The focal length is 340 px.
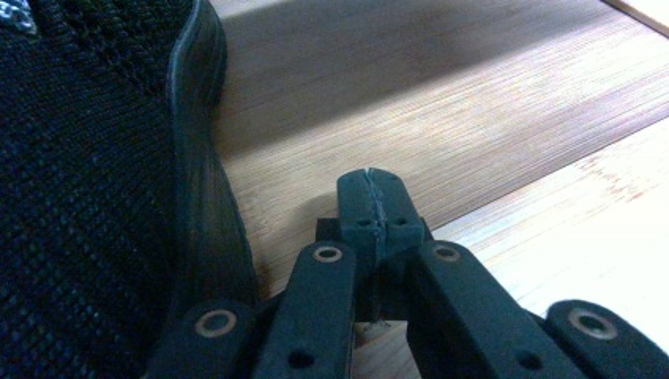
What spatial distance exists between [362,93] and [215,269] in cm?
9.7

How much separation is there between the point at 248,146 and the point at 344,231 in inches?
2.94

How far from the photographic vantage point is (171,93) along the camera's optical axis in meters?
0.097

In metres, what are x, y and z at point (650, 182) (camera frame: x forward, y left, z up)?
(0.118, -0.110, 0.003)

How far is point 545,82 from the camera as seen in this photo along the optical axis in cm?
14.5

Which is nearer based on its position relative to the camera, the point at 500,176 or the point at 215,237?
the point at 215,237

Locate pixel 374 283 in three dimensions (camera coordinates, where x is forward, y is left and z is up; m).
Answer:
(0.078, -0.009, -0.021)

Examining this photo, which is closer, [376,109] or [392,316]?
[392,316]

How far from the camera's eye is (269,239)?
113mm

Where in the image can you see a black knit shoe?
[79,198]

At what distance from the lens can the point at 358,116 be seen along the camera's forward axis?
0.461 feet

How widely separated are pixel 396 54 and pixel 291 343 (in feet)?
0.476

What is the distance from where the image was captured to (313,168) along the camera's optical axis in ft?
0.419

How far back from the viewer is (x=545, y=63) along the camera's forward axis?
15.1 centimetres

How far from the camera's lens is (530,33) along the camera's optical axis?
16.3 cm

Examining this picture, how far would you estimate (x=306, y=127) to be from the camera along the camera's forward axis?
0.139 meters

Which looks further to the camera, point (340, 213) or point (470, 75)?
point (470, 75)

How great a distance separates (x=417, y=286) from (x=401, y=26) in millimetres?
146
